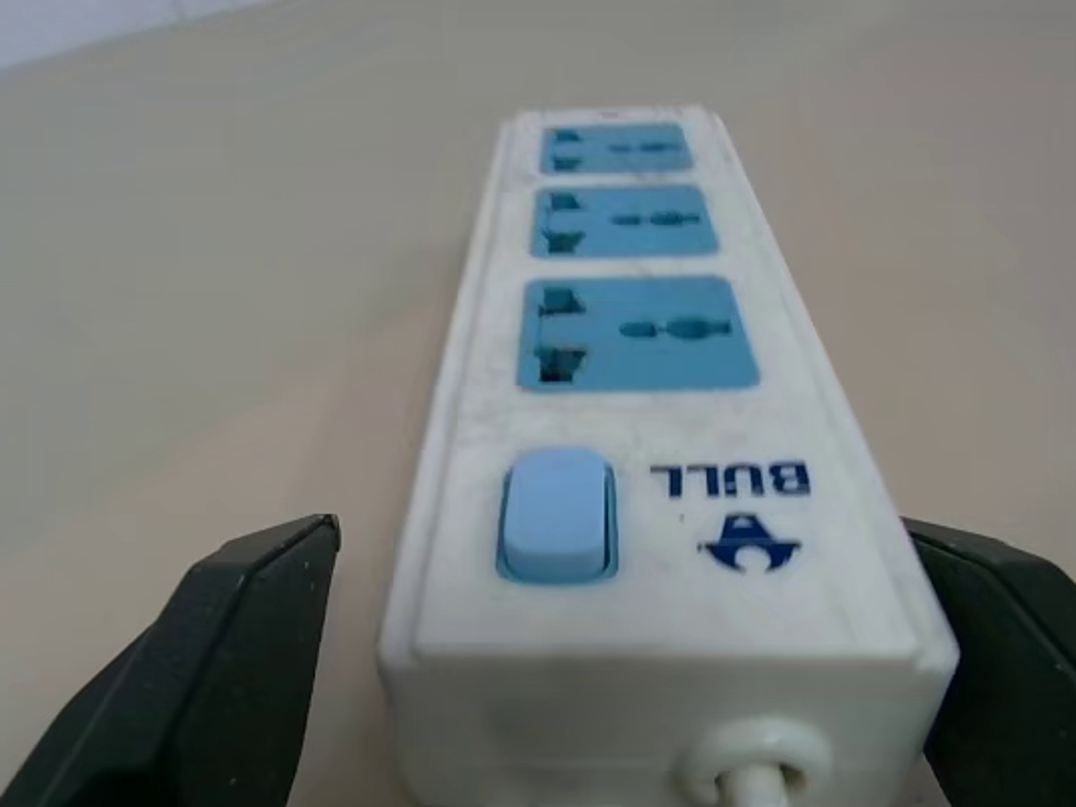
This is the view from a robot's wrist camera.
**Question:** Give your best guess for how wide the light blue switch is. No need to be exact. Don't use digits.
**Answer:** One centimetre.

